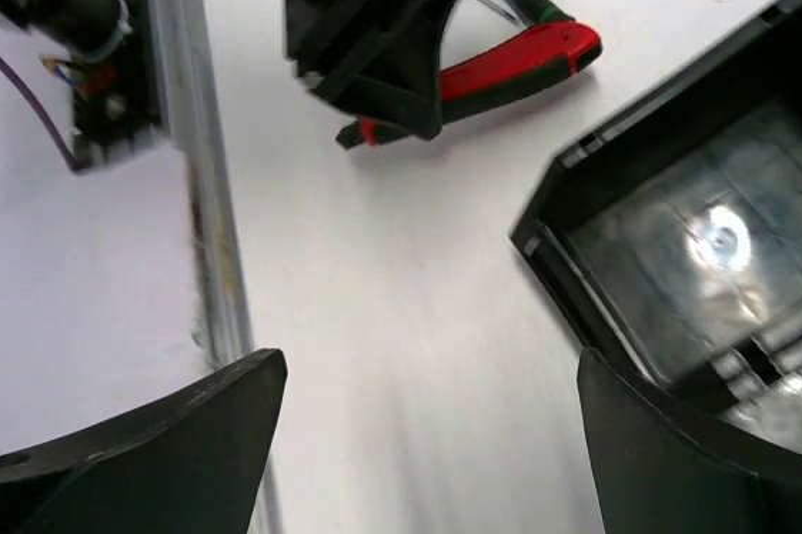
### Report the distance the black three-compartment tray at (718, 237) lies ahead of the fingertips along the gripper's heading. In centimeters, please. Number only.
13.3

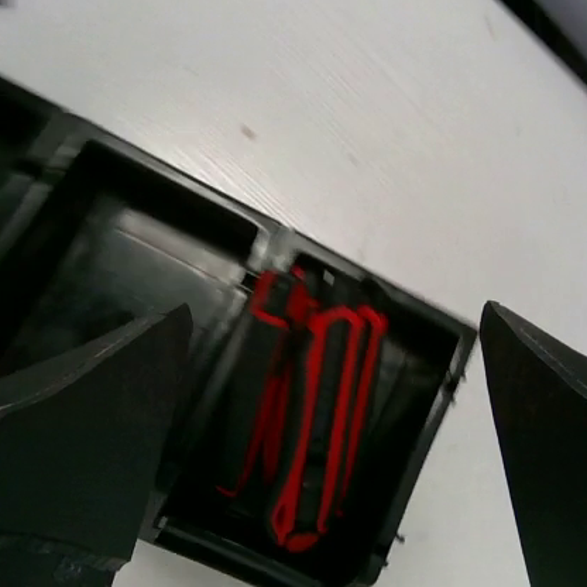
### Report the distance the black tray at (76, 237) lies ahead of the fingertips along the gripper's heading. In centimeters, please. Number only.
13.7

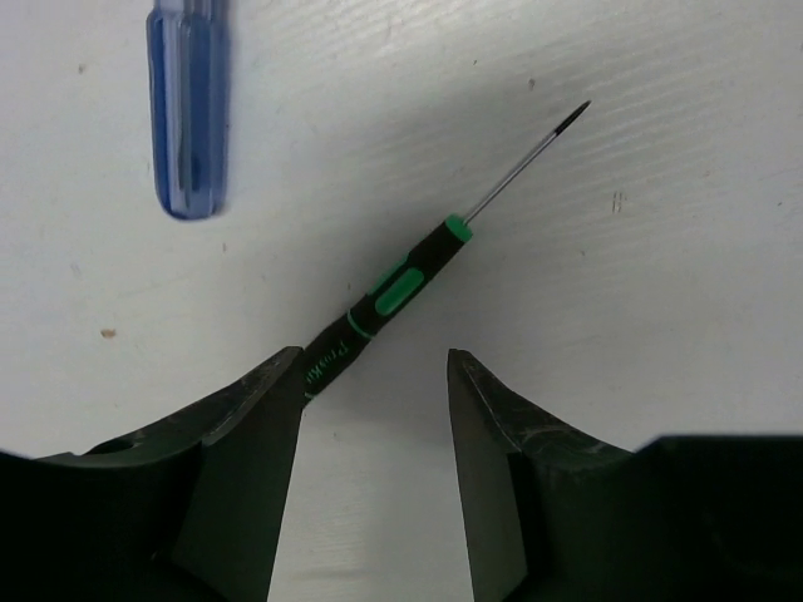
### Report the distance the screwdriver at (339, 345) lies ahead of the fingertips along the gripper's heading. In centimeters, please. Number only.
1.7

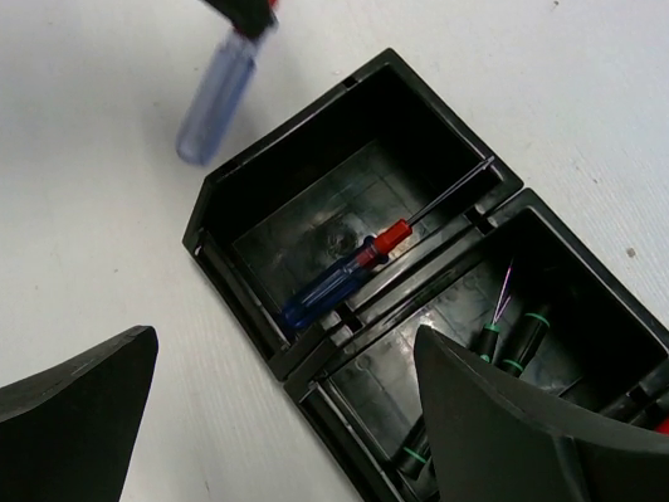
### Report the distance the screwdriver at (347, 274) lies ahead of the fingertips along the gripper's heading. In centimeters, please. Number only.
12.1

